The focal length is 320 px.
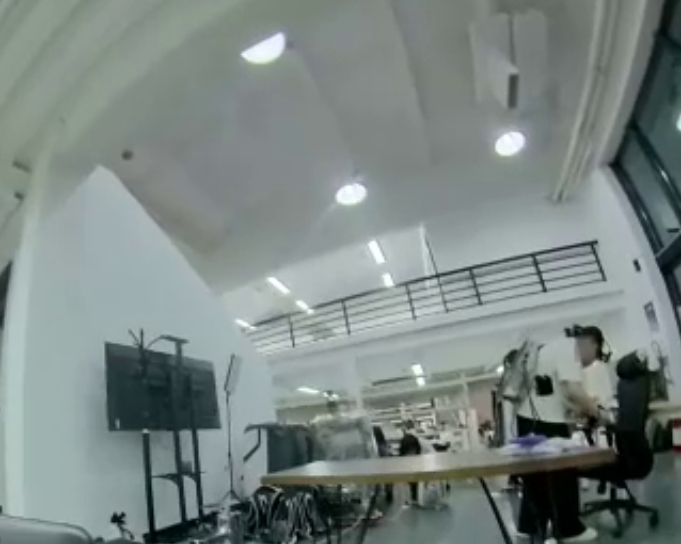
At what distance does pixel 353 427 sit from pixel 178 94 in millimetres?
2790

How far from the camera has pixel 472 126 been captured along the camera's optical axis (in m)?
6.009

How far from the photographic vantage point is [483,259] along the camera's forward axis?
665.5cm

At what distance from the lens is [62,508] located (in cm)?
68.0

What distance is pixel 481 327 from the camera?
5823mm

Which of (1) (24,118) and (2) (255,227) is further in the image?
(2) (255,227)

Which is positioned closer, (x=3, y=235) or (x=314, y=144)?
(x=3, y=235)

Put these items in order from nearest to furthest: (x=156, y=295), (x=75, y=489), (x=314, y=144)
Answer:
(x=75, y=489), (x=156, y=295), (x=314, y=144)

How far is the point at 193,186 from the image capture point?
227.68 inches

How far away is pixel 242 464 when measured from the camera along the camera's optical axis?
292.1 cm

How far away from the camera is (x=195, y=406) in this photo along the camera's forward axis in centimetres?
239.0

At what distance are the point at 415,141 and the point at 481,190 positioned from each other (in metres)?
1.776

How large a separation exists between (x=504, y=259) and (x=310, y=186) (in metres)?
3.810

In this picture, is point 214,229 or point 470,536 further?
point 214,229

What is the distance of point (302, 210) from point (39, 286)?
617.5cm

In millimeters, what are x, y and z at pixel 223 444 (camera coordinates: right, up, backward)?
(-1117, -1712, -2761)

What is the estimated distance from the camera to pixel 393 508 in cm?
293.8

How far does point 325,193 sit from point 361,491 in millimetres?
5480

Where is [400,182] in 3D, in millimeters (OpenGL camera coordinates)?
(1210, 1789, -7005)

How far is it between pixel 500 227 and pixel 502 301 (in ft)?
5.538

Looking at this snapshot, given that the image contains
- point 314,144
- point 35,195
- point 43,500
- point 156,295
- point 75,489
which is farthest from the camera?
point 314,144

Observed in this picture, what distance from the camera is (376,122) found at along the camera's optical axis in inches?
226.00

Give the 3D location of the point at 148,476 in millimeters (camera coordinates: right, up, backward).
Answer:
(-1227, -1324, -1562)
